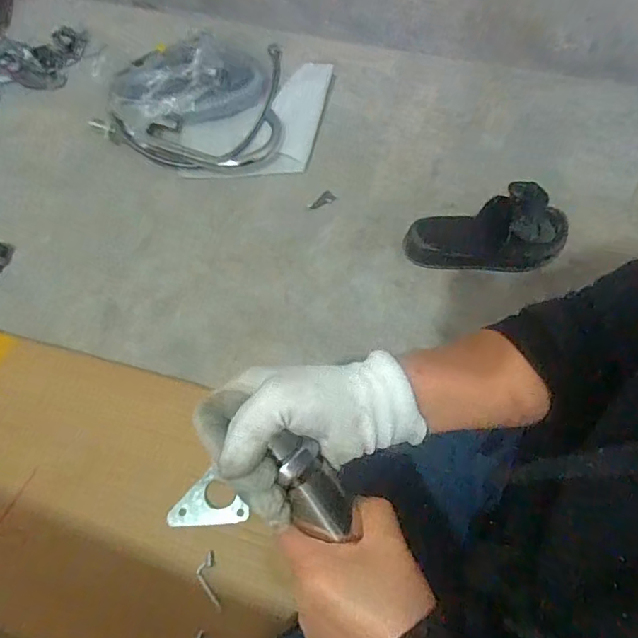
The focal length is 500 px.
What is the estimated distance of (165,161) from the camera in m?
0.85

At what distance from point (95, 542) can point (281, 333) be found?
358 millimetres

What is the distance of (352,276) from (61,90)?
0.69 m

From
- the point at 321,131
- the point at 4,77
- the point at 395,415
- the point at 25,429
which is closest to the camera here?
the point at 395,415

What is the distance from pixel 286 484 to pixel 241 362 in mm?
426

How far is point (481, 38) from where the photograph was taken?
0.92 metres

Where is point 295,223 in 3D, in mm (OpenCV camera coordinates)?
(-39, -157, 811)

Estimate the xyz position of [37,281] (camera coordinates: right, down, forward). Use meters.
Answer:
(-0.444, -0.058, 0.779)

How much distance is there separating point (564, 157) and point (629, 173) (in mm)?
110

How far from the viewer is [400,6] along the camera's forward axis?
0.89 m

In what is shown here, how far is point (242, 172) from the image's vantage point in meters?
0.84

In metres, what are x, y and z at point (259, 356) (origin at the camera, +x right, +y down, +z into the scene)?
(-0.085, 0.053, 0.707)

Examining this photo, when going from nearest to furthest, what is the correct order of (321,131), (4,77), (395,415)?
(395,415) < (321,131) < (4,77)

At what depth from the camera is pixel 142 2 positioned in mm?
1039

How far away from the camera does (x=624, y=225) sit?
78.8 centimetres

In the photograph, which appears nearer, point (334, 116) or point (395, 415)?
point (395, 415)

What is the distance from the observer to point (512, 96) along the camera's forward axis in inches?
35.93

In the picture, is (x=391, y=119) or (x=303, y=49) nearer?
(x=391, y=119)

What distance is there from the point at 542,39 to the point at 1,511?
45.06 inches

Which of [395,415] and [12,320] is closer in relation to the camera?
[395,415]

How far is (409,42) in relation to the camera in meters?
0.96

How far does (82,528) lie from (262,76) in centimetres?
78.9

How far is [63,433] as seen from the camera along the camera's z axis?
2.192 ft
